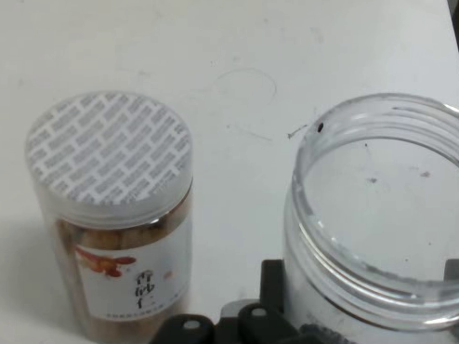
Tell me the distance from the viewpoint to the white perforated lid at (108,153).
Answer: The camera is 22.3 cm from the white perforated lid at (108,153).
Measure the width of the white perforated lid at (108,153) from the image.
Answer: That'd be about 6.0 cm.
